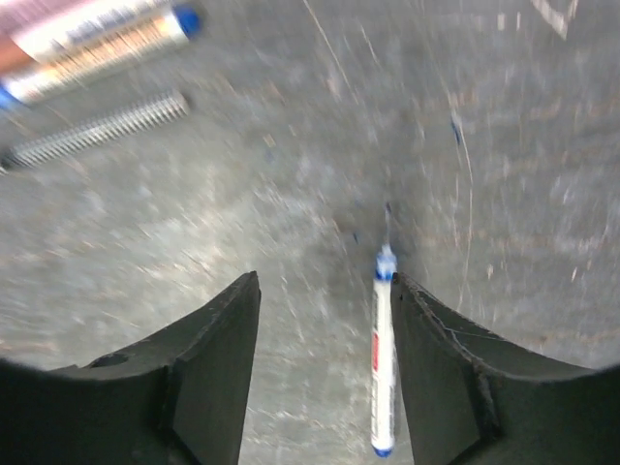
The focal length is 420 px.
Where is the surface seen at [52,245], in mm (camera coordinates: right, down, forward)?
(-131, 7, 219)

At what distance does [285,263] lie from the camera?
20.6 cm

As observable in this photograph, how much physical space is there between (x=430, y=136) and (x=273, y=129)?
7.2 centimetres

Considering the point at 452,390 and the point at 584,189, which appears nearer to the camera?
the point at 452,390

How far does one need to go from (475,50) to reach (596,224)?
0.097m

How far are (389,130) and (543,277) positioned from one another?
10.1cm

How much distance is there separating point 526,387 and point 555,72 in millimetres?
181

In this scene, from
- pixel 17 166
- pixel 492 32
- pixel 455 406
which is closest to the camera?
pixel 455 406

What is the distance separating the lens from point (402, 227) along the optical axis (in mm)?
197

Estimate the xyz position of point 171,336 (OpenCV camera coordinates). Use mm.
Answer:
(-29, 22, 90)

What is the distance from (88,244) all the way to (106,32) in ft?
0.333

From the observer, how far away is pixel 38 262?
0.727 feet

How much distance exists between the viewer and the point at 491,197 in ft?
0.623

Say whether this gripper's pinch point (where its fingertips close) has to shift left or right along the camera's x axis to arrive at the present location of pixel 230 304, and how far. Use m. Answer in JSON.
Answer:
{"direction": "left", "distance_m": 0.026}

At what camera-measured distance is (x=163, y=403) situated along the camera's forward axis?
61mm

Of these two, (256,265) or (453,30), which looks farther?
(256,265)

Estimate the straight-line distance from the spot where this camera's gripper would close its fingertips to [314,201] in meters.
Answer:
0.060

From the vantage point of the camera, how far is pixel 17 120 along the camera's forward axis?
0.687ft

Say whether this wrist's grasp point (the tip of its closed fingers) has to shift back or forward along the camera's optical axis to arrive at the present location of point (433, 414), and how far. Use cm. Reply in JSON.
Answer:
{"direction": "back", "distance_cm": 6.5}

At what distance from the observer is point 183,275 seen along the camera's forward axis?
0.701 feet

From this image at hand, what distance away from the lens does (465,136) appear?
187mm

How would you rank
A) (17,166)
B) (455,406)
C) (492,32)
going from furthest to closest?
1. (17,166)
2. (492,32)
3. (455,406)

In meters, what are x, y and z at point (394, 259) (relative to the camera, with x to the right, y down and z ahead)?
(0.040, 0.013, 0.196)

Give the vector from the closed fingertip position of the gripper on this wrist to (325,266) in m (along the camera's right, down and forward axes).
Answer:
(0.003, 0.000, 0.055)

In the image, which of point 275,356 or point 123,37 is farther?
point 275,356

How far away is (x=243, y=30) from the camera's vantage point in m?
0.190

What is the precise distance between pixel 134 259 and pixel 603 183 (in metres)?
0.227
